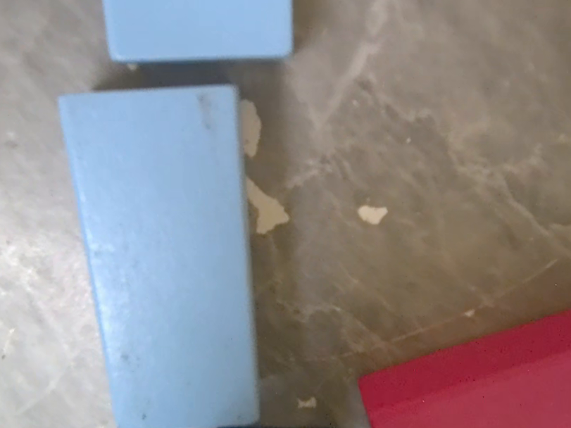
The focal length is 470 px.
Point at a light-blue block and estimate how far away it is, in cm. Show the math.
Position in the image: (155, 152)
Endpoints: (88, 266), (248, 252)
Apparent size = sqrt((248 - 88)^2 + (266 - 252)^2) = 161 px
Real size: about 2.8 cm
Depth = focal length * real size / apparent size = 470 * 2.8 / 161 = 8.2 cm
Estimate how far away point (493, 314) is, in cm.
10.5
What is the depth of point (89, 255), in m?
0.082
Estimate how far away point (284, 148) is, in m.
0.092
